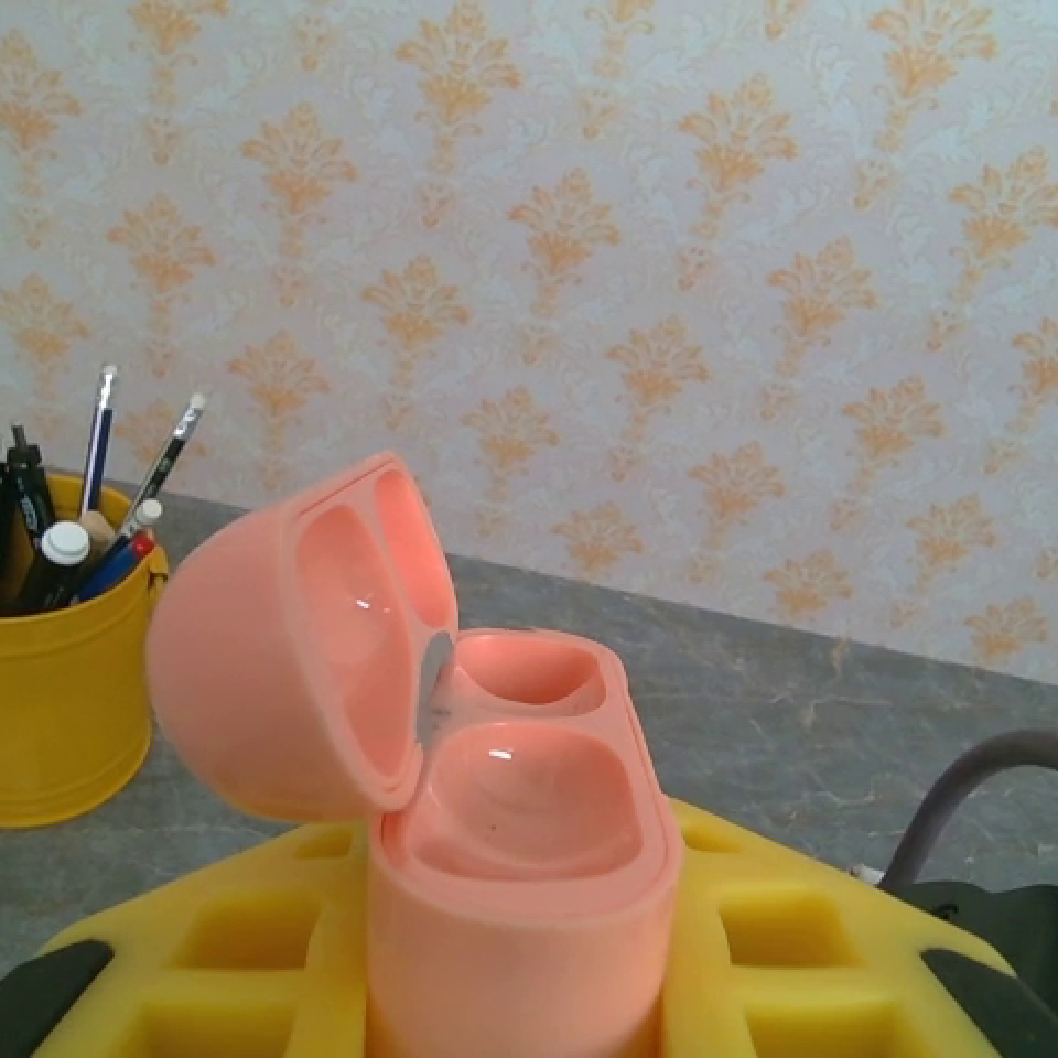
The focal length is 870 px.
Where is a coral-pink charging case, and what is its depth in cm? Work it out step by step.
Location: (294, 629)
Edges: (248, 514), (378, 811)
Size in pixels = √((378 − 248)² + (811 − 514)²) = 324 px
Physical size ≈ 2.3 cm
Depth = focal length × physical size / size in pixels = 870 × 2.3 / 324 = 6.2 cm
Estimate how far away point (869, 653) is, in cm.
58.7
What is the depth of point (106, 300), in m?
0.498
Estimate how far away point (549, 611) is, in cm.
54.8
